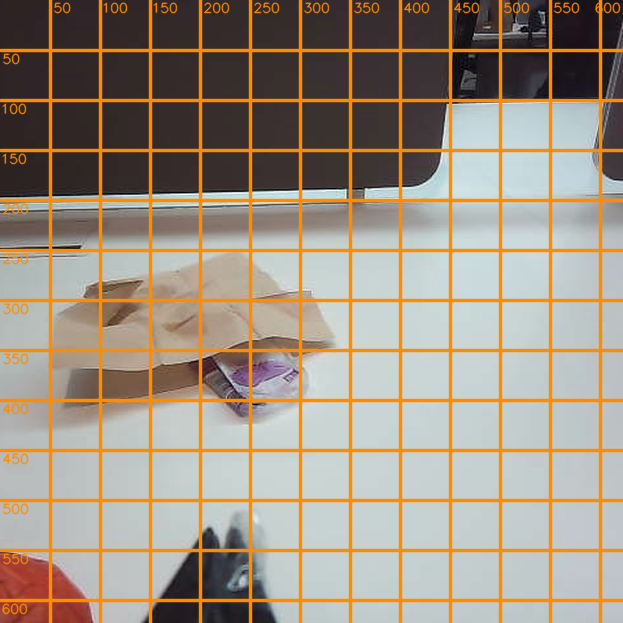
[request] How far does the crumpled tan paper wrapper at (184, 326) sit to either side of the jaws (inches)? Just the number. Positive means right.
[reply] -2.7
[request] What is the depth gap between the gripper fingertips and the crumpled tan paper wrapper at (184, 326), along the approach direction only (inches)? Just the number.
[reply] 11.7
